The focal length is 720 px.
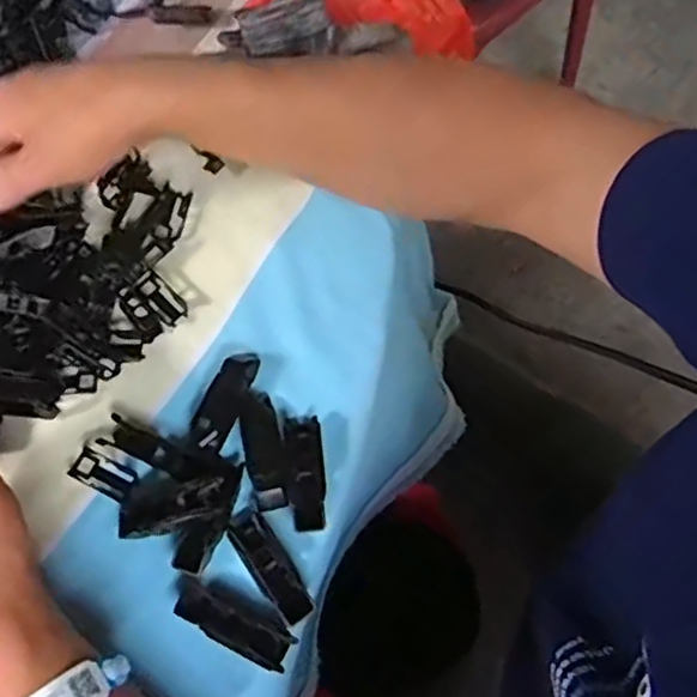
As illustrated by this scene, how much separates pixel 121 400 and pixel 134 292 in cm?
7.3

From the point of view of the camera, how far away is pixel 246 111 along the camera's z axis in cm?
40.4

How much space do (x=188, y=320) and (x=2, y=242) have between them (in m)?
0.122

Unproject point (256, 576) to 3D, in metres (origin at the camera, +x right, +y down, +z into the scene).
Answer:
(-0.051, 0.126, 0.401)

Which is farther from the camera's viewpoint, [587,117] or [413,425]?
[413,425]

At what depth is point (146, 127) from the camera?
41.2 cm

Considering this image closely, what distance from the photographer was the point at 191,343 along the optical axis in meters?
0.465

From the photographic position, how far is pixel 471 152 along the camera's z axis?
395mm

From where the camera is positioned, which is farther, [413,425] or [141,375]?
[413,425]

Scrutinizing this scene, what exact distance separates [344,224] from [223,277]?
8.8 cm

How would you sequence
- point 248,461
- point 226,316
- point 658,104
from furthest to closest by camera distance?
1. point 658,104
2. point 226,316
3. point 248,461

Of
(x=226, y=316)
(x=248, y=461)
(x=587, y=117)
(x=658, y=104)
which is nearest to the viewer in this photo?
(x=587, y=117)

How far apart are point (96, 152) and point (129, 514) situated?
0.211m

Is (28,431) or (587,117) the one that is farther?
(28,431)

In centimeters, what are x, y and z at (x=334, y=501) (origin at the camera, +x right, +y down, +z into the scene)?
(-0.8, 9.1, 43.0)

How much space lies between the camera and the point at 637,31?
162.3 centimetres

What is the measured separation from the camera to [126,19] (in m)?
0.560

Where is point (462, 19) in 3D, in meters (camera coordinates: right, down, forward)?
(0.083, -0.239, 0.527)

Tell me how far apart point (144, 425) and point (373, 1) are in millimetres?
342

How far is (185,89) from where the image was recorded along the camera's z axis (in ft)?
1.309

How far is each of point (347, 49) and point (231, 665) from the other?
39.4 cm

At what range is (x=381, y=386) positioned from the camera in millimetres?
457

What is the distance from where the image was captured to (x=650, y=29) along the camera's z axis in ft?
5.329
